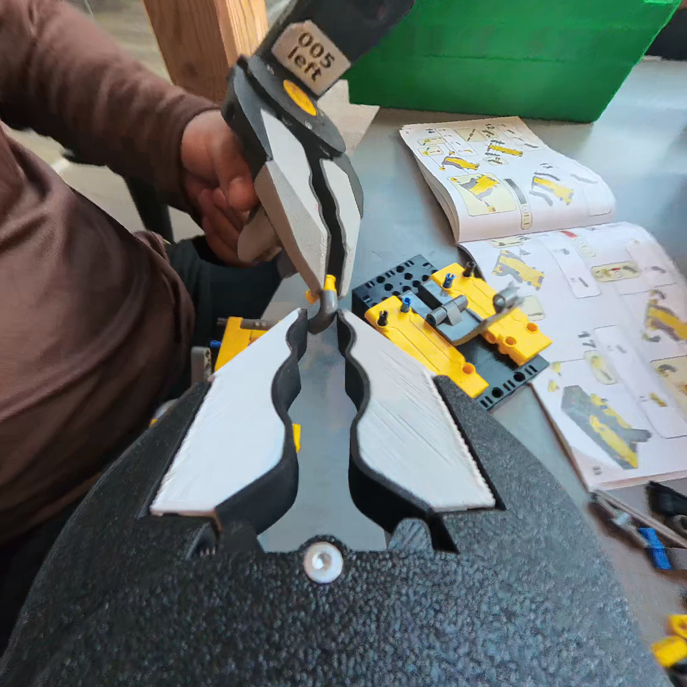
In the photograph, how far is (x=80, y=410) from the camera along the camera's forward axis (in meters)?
0.222

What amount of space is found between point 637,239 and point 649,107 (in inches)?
10.01

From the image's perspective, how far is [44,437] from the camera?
0.202 metres

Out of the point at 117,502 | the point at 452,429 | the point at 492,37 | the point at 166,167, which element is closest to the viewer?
the point at 117,502

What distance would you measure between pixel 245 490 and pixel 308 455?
0.403 ft

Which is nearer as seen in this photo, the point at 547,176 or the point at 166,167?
the point at 166,167

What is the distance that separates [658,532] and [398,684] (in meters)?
0.187

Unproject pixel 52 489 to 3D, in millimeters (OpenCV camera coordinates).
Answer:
(-203, 102, 222)

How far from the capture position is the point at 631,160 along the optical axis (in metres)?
0.331

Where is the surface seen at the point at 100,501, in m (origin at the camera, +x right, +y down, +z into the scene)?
(-0.046, 0.030, 0.061)

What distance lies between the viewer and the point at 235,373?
0.096 m

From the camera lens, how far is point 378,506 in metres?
0.072

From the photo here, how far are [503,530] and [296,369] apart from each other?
0.214ft

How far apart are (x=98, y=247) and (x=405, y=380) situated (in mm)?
272

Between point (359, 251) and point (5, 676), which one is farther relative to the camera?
point (359, 251)

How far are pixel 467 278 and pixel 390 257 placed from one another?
0.074m

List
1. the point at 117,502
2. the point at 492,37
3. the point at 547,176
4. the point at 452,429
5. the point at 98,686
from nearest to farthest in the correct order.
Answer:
1. the point at 98,686
2. the point at 117,502
3. the point at 452,429
4. the point at 547,176
5. the point at 492,37

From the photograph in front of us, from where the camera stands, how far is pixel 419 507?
64mm

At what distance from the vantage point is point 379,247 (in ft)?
0.894

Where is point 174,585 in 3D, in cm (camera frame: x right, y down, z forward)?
(-2.5, 3.5, 4.7)

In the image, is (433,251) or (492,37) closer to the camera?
(433,251)

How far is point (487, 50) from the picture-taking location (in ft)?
1.088

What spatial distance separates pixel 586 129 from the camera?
363 mm
